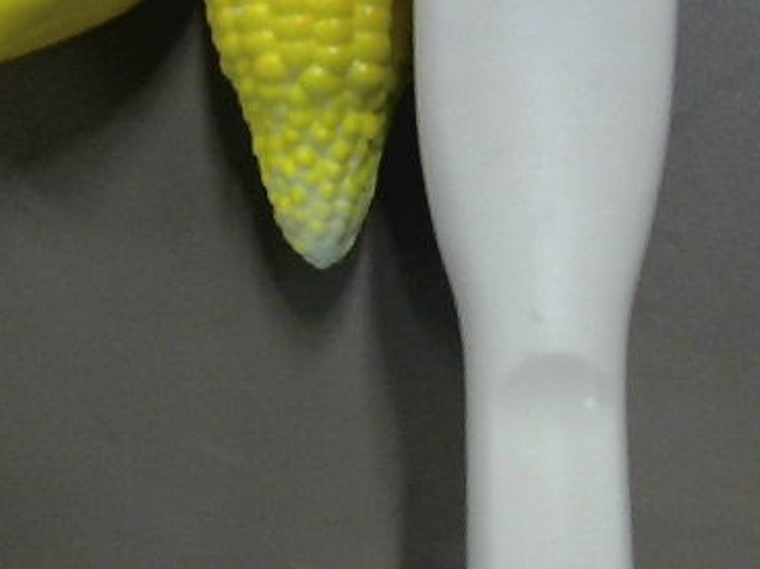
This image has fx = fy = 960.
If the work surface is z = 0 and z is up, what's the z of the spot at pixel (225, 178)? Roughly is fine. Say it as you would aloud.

zero centimetres

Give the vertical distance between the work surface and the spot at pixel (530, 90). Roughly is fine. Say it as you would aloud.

six centimetres

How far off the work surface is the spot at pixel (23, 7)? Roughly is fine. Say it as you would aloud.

four centimetres

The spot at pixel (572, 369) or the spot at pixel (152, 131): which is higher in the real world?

the spot at pixel (572, 369)

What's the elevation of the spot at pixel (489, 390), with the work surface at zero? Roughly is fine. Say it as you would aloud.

seven centimetres

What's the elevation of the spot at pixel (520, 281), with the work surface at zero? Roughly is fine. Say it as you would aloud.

seven centimetres

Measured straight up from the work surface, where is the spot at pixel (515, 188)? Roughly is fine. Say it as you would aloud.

six centimetres

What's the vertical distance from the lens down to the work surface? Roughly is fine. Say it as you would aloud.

twenty centimetres

